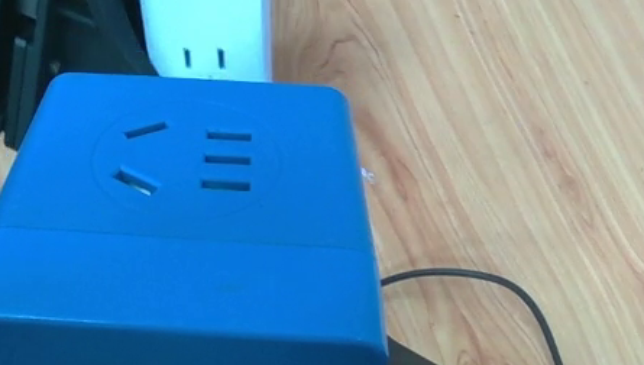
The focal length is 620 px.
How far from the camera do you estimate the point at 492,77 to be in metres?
0.34

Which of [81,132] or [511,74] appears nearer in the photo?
[81,132]

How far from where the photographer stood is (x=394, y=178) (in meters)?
0.33

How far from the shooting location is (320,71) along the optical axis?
33.1 cm

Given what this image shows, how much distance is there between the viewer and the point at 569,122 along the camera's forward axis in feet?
1.12

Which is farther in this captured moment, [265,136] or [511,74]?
[511,74]

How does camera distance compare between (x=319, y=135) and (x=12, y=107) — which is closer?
(x=319, y=135)

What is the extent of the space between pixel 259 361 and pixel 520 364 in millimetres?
266

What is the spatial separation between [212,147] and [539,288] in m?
0.26

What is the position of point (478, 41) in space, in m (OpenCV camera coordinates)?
(0.077, -0.071, 0.342)

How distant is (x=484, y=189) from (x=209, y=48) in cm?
17.6

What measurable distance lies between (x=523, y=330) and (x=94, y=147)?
0.894 ft

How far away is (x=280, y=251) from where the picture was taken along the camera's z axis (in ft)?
0.29

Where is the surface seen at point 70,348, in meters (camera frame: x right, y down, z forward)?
(-0.034, 0.023, 0.079)

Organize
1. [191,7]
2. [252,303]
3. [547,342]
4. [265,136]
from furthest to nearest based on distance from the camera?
[547,342]
[191,7]
[265,136]
[252,303]

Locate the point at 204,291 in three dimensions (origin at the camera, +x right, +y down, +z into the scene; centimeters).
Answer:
(-1.6, 1.5, 8.3)

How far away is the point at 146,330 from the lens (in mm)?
78

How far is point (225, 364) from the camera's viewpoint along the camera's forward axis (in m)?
0.08

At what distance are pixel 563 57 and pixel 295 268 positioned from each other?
0.29 m

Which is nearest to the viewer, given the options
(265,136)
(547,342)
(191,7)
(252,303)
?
(252,303)

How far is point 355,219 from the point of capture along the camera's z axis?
0.318 ft

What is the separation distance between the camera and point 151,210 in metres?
0.09

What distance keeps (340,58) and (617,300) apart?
18.1cm
